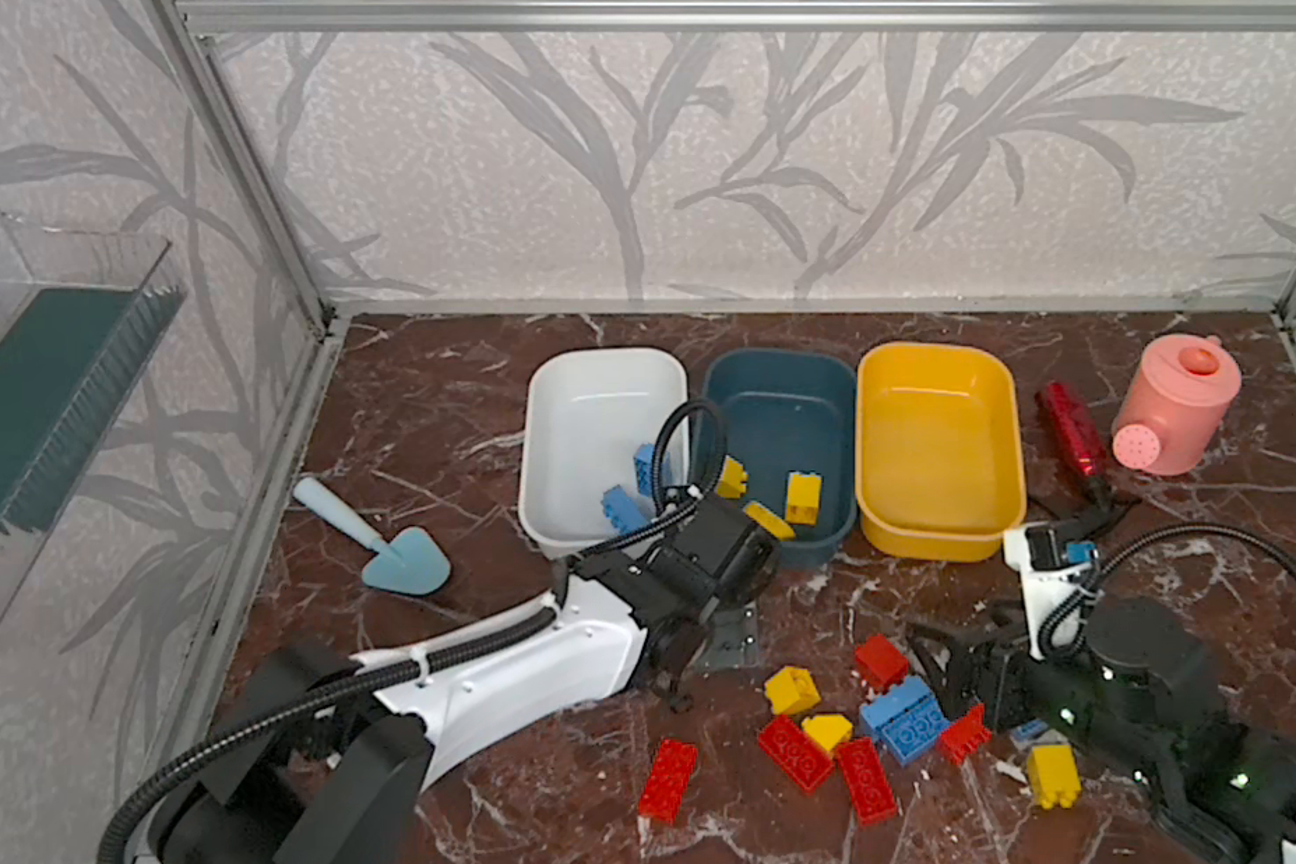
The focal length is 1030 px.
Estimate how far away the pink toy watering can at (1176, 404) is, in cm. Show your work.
True span ≈ 9.9 cm
Edge pixels: (1128, 389), (1224, 418)
Apparent span = sqrt((1224 - 1128)^2 + (418 - 389)^2) = 100 px
Depth = focal length * true span / apparent span = 1030 * 9.9 / 100 = 102.0 cm
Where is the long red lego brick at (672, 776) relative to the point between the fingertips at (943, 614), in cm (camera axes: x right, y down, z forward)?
-21.7, 14.8, 5.9
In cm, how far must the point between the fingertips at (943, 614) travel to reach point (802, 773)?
18.8
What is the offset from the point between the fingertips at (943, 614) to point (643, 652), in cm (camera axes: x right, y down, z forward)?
-21.4, -1.4, -17.7
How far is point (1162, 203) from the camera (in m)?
1.17
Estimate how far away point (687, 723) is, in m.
0.91
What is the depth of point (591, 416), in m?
1.12
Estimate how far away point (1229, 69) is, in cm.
104.4
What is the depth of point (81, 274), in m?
0.88
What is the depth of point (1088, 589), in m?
0.69
